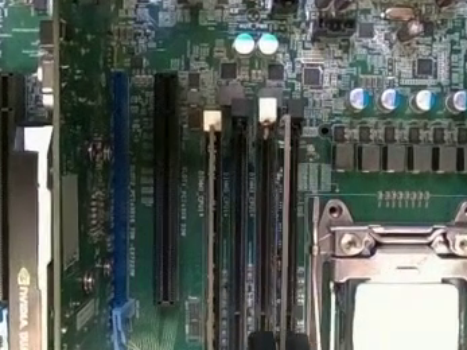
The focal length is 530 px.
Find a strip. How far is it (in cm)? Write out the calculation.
Pixel: (166, 85)
Endpoints: (166, 74), (166, 306)
Span in pixels = 306 - 74 = 232 px
Real span ~ 9.0 cm
Depth = focal length * real span / span in pixels = 530 * 9.0 / 232 = 20.6 cm
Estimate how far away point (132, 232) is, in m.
0.212
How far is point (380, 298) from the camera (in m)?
0.209
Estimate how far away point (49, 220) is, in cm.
14.2
